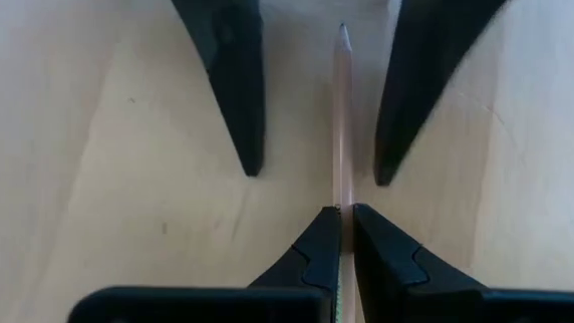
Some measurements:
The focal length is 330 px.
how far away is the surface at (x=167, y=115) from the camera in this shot 12.0cm
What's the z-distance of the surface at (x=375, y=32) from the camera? 12.3cm
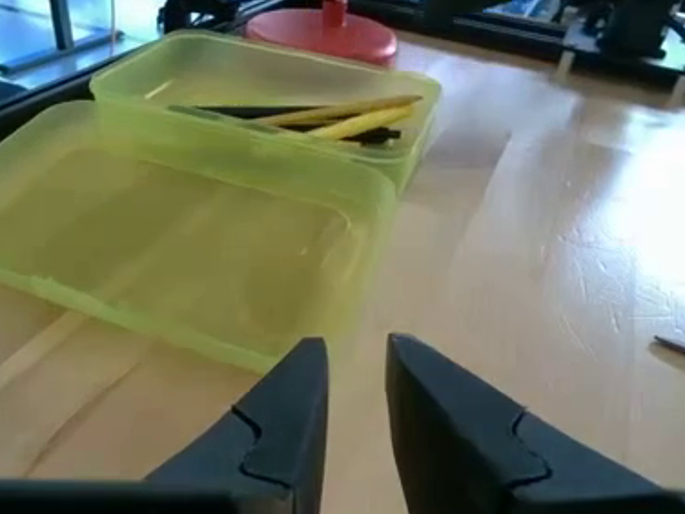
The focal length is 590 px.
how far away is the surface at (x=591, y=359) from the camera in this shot 28.4cm
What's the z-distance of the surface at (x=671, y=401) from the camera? 27.1cm
